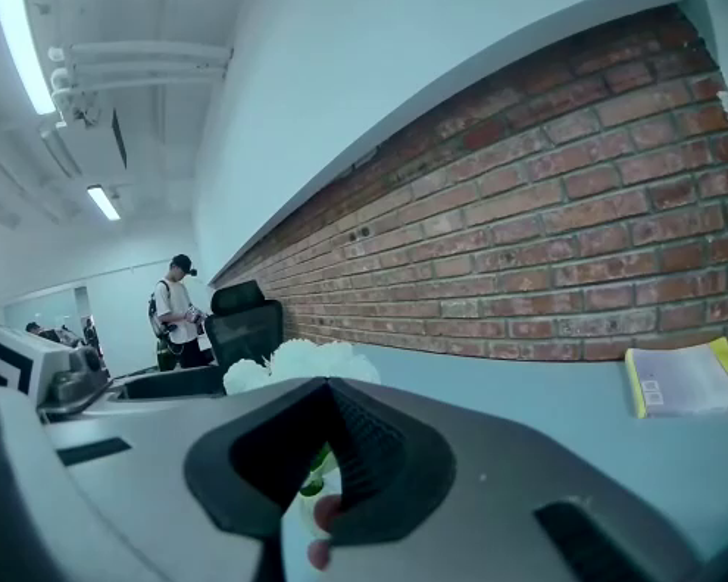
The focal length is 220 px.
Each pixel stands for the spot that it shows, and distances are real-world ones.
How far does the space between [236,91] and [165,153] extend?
2030 mm

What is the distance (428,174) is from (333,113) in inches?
13.33

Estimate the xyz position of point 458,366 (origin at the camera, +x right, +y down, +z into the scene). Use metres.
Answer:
(0.265, 0.212, 0.600)

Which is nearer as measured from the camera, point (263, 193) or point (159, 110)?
point (263, 193)

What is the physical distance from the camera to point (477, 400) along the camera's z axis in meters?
0.447

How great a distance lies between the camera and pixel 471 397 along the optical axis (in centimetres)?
46.2

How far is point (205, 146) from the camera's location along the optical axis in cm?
184.0

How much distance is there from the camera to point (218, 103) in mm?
1263

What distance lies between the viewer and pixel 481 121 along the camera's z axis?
1.384 feet

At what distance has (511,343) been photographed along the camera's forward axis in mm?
537

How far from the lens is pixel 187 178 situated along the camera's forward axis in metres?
2.602

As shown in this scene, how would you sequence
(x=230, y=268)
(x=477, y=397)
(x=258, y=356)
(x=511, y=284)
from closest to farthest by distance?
(x=477, y=397)
(x=511, y=284)
(x=258, y=356)
(x=230, y=268)

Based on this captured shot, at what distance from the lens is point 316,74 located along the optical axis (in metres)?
0.524

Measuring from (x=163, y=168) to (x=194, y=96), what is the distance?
1.448m

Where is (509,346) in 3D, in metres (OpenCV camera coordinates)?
(0.383, 0.148, 0.541)

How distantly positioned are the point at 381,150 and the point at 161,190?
13.401 feet

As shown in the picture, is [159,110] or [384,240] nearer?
[384,240]

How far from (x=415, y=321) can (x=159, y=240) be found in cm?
471.6

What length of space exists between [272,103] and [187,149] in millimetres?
2530

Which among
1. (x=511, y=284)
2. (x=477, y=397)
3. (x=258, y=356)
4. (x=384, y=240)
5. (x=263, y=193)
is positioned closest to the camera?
(x=477, y=397)

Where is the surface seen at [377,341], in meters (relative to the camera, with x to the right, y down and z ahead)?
(0.055, 0.205, 0.896)

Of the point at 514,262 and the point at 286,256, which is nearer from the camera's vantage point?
the point at 514,262

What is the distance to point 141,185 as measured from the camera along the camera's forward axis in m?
2.186
